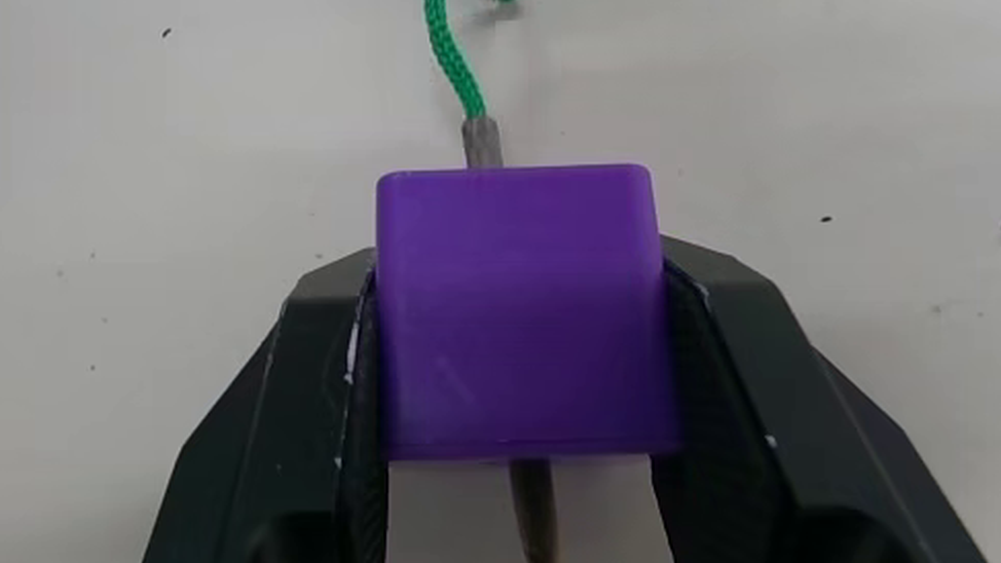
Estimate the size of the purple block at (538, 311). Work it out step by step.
True size ≈ 2.9 cm
Edges: (378, 320), (667, 305)
Size in pixels = √((667 − 378)² + (320 − 305)²) = 289 px
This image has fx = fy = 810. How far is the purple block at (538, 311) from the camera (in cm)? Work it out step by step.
Depth = focal length × true size ÷ size in pixels = 810 × 2.9 ÷ 289 = 8.1 cm
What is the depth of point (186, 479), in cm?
6.4
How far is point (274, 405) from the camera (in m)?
0.067
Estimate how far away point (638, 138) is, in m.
0.113
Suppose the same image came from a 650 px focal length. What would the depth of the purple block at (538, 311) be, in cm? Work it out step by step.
Depth = focal length × true size ÷ size in pixels = 650 × 2.9 ÷ 289 = 6.5 cm
